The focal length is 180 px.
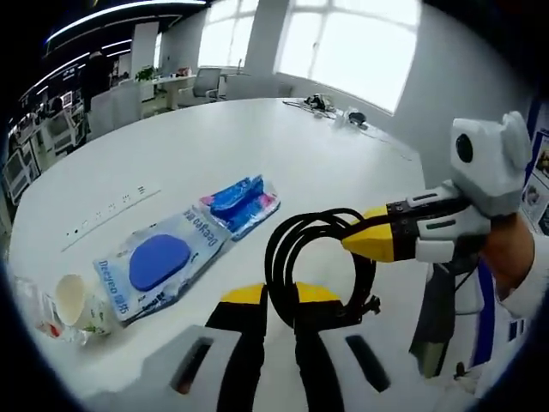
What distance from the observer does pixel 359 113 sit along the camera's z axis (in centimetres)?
109.1

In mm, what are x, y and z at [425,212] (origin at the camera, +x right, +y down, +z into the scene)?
(129, 7, 122)

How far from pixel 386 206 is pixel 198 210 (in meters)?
0.27

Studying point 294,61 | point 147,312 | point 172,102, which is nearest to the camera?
point 147,312

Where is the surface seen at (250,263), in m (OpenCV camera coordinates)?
(-0.045, 0.090, 0.259)

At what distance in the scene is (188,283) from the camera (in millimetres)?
209

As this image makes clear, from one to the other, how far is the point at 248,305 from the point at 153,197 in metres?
0.34

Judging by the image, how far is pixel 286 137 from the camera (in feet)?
2.08

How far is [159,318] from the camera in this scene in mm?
163

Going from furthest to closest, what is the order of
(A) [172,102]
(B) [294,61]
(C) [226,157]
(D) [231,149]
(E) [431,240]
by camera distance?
(A) [172,102], (B) [294,61], (D) [231,149], (C) [226,157], (E) [431,240]

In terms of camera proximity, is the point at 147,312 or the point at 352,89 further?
the point at 352,89

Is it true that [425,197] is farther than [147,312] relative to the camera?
No

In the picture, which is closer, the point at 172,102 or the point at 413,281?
the point at 413,281

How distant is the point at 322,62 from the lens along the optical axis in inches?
65.44

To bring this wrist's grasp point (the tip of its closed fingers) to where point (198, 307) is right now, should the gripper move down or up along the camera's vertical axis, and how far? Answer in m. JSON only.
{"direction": "down", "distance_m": 0.086}

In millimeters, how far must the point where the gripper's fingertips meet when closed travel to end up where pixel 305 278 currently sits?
153

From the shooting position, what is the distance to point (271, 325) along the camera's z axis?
0.644 ft

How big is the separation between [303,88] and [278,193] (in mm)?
2176

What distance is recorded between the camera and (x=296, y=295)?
0.09 m

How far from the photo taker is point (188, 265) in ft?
0.73

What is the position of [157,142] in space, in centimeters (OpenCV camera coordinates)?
(-40.3, -20.5, 47.1)

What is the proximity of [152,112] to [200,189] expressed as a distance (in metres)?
4.09

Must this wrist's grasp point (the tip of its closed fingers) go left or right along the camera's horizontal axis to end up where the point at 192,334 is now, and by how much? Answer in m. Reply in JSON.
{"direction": "left", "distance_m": 0.030}

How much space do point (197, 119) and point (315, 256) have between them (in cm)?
70.0

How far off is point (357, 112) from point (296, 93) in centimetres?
129.7

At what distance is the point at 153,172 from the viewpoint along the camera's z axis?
1.187ft

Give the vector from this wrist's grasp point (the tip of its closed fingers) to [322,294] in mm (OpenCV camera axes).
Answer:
(25, -3, -39)
